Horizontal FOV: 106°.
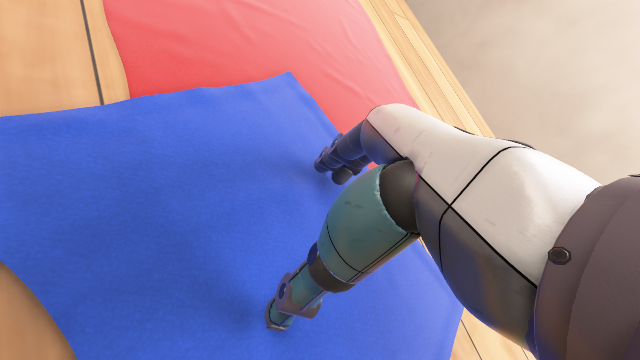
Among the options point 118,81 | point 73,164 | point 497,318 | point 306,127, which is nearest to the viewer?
point 497,318

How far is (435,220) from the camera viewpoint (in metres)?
0.077

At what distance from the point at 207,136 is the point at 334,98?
8.21 inches

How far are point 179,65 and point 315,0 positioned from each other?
14.28 inches

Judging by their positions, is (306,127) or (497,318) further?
(306,127)

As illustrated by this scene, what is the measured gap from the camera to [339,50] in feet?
1.457

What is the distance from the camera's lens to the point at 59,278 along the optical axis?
13.6 centimetres

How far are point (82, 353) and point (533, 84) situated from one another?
7.273 ft

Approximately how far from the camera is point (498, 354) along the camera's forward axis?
31.3 centimetres

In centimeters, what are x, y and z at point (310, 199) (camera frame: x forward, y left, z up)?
(25.5, 1.0, -2.1)

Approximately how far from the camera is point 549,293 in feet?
0.170

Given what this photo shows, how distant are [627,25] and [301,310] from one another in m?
2.163

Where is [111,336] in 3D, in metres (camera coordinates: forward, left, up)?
(0.138, 0.119, -0.089)

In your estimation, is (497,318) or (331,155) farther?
(331,155)

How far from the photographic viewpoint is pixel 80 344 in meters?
0.130

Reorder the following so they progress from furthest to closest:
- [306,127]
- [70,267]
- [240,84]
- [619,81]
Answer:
1. [619,81]
2. [306,127]
3. [240,84]
4. [70,267]

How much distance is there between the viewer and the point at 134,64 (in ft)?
0.723

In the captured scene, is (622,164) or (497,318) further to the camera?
(622,164)

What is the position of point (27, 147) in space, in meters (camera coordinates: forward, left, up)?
(0.155, 0.187, 0.021)

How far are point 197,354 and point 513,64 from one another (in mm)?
2219

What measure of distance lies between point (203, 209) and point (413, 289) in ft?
0.788

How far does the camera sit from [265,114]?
0.899 ft

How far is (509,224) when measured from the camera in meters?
0.061
